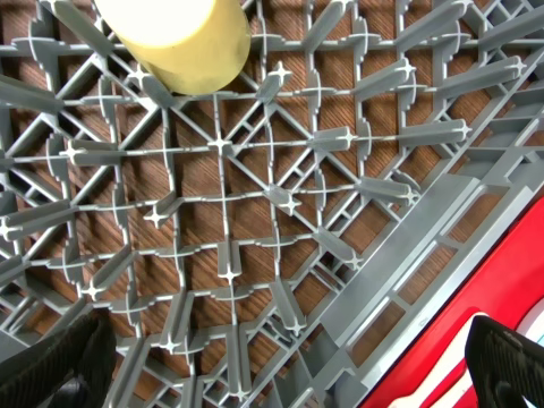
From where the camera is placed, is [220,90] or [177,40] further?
[220,90]

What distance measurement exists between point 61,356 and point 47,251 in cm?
24.1

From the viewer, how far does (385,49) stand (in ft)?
0.968

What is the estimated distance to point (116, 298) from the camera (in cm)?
29.6

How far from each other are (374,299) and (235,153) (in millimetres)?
151

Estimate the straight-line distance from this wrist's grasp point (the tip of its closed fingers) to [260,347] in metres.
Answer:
0.241

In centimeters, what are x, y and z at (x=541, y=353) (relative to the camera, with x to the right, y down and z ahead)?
(5.2, 2.9, 6.8)

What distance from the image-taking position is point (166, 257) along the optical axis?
299mm

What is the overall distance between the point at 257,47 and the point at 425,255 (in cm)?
19.5

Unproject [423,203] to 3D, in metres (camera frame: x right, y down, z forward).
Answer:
(0.127, 0.000, 0.303)

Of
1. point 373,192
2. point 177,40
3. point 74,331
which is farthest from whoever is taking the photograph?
point 373,192

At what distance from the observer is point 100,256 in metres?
0.282

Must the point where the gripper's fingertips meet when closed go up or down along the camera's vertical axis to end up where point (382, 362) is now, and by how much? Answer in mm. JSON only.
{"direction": "down", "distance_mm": 63}

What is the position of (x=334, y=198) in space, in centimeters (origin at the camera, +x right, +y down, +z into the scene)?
(5.3, -0.4, 30.4)

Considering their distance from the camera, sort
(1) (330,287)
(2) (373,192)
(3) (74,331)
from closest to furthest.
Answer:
(3) (74,331), (2) (373,192), (1) (330,287)

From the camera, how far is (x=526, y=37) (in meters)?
0.310

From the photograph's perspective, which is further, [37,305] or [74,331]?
[37,305]

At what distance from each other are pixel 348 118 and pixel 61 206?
22.6 centimetres

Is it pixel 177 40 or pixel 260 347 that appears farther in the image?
pixel 260 347

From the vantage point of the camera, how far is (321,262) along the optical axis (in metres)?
0.313

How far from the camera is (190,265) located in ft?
0.992

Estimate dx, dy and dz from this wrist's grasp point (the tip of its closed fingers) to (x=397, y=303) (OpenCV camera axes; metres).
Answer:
(0.084, 0.035, 0.157)

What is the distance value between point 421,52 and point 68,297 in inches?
13.71

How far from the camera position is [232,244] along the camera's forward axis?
0.297m

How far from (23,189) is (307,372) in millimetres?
248

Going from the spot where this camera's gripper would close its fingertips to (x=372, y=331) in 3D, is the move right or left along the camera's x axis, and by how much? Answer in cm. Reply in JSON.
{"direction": "right", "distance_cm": 6.7}

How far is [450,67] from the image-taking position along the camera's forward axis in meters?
0.309
